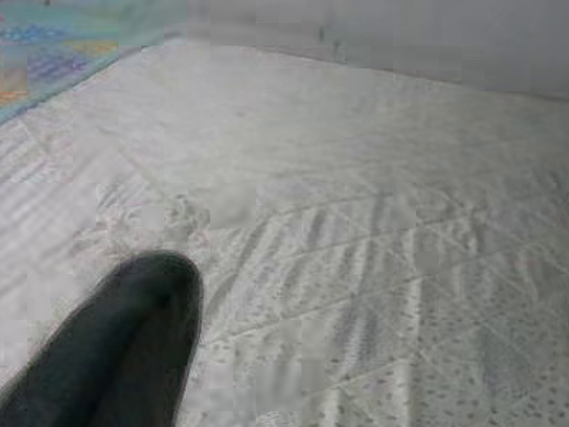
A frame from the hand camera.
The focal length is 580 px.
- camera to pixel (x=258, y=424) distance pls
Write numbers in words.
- Forty-eight centimetres
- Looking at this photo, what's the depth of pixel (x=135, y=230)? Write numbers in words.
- Seventy-two centimetres
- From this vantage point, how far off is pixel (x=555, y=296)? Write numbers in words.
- Sixty-six centimetres
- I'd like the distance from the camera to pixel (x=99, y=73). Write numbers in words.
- One hundred twenty-one centimetres
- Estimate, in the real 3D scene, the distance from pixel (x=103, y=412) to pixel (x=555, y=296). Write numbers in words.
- Sixty-nine centimetres
